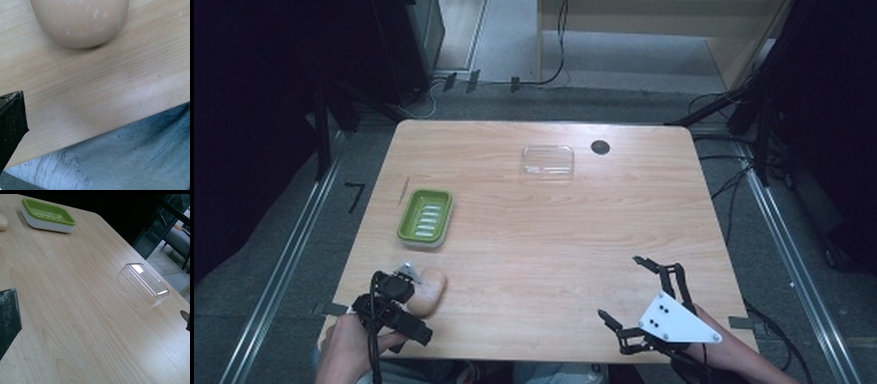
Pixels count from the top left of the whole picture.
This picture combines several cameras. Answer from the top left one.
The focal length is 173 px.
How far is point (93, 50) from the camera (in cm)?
12.1
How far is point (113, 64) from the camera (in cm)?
12.5
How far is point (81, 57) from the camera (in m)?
0.12
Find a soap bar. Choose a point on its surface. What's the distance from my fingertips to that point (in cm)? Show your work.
Where the fingertips would meet: at (105, 98), depth: about 11.2 cm
Soap bar: at (81, 21), depth: about 9.2 cm
Ahead = object depth - fingertip depth = 9.2 - 11.2 = -2.0 cm
Right of the fingertips: about -1.5 cm
Down from the fingertips: about -4.1 cm
Total distance = sqrt(ahead^2 + right^2 + down^2) = sqrt((-2.0)^2 + (-1.5)^2 + (-4.1)^2) = 4.8 cm
